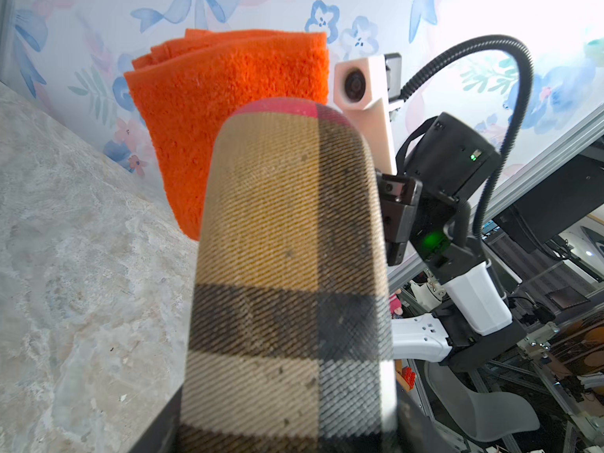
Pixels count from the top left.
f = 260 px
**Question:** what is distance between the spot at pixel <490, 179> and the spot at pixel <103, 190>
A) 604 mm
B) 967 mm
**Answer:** A)

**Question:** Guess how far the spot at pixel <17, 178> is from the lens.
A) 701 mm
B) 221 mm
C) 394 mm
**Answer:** C)

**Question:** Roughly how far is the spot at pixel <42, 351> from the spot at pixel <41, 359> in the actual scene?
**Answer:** 9 mm

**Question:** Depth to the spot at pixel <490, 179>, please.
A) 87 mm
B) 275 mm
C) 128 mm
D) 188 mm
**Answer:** B)

